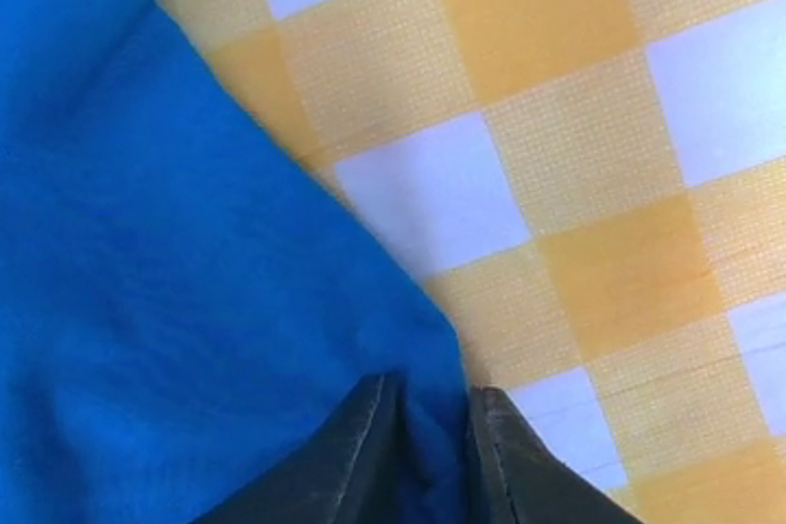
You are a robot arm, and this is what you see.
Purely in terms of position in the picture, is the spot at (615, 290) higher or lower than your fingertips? higher
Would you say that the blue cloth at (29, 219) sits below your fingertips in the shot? no
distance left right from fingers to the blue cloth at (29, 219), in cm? 6.3 centimeters to the left
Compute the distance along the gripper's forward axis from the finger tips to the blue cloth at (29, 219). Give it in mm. 14 millimeters
